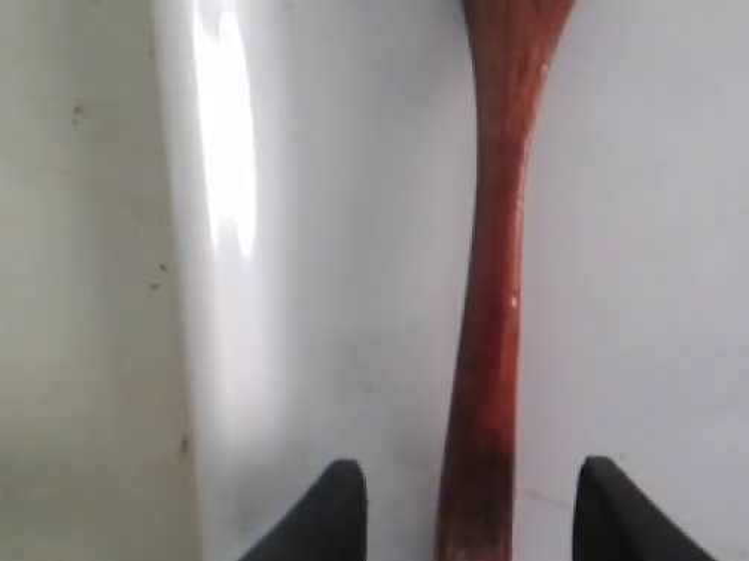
**Question:** Fingertips to the wooden spoon: how far?
**Answer:** About 7.9 centimeters.

